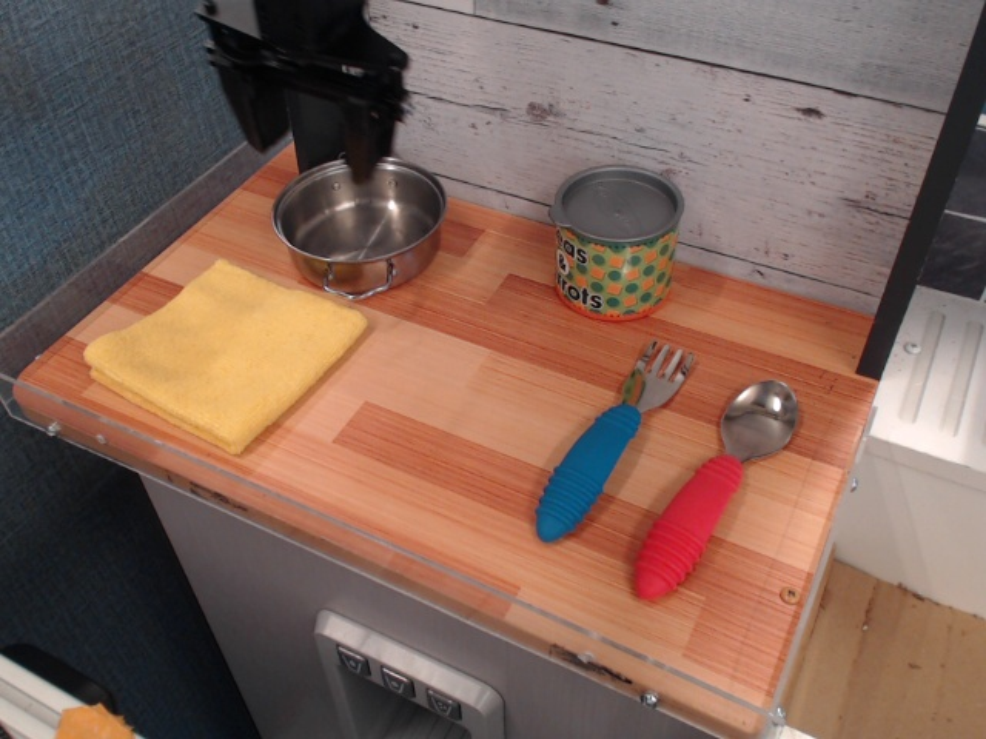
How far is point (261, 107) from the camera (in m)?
0.443
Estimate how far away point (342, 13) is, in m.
0.407
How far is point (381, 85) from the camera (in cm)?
40.6
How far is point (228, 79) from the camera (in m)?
0.425
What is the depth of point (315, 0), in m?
0.384
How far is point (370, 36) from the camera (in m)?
0.405
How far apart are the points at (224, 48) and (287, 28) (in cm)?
4.8
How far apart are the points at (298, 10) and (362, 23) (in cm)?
3.7
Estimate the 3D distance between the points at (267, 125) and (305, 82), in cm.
4.3
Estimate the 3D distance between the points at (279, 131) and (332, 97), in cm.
5.6
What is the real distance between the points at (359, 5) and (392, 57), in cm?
4.1
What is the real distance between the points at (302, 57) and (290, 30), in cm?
1.2
